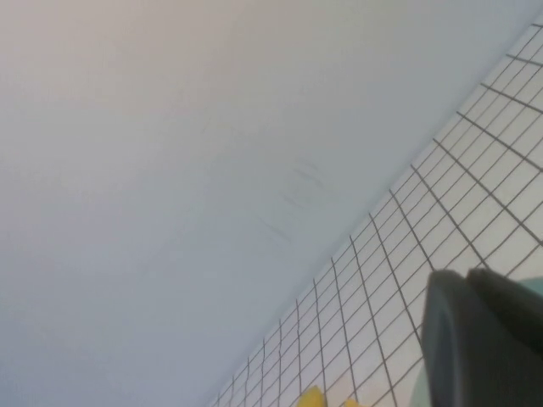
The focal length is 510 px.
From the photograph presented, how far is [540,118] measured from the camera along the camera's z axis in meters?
0.579

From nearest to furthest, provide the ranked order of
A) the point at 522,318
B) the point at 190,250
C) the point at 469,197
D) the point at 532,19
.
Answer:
the point at 522,318 < the point at 469,197 < the point at 532,19 < the point at 190,250

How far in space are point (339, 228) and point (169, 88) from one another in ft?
1.105

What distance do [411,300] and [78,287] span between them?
558mm

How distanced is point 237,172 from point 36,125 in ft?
0.994

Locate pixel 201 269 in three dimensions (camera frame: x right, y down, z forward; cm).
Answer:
(-11.3, 9.1, 85.3)

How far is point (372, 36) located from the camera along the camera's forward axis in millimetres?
707

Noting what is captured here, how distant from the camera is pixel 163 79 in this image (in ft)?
2.408

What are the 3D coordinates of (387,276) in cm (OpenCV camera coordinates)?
(15.4, 8.2, 67.8)

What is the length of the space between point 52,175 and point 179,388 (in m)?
0.447

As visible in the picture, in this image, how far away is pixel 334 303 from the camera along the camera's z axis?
776 millimetres

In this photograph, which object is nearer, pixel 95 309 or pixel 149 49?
pixel 149 49

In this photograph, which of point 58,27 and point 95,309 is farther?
point 95,309

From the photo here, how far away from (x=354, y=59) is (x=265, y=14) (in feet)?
0.448

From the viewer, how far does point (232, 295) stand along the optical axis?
872 mm

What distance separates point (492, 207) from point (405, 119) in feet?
0.764

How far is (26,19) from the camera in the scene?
27.94 inches

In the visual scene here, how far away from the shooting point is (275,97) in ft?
2.430

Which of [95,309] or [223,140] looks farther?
[95,309]

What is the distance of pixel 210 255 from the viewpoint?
2.764ft

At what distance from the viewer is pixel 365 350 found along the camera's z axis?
61.9 centimetres

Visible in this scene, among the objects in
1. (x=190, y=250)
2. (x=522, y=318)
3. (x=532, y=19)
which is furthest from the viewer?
(x=190, y=250)

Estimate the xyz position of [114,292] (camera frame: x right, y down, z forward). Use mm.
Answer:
(-263, 133, 874)
